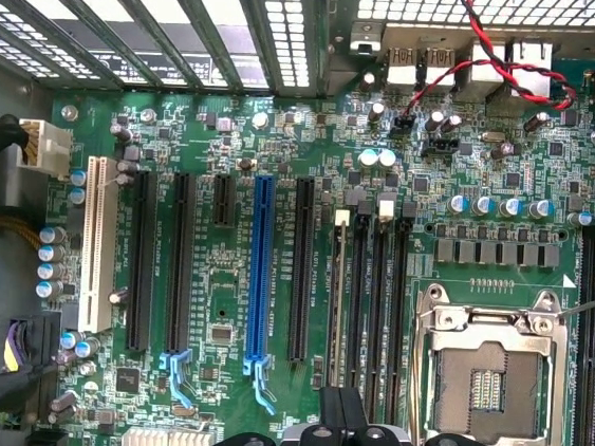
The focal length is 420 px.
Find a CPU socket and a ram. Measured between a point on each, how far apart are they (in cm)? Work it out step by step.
CPU socket: at (489, 381), depth ≈ 20.7 cm
Ram: at (338, 292), depth ≈ 20.9 cm
Offset in the image plane ≈ 8.8 cm
Depth offset = 20.9 - 20.7 = 0.2 cm
Distance = √(offset in the image plane² + depth offset²) = √(8.8² + 0.2²) = 8.8 cm
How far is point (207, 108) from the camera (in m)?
0.21
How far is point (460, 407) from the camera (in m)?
0.21
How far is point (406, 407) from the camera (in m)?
0.21
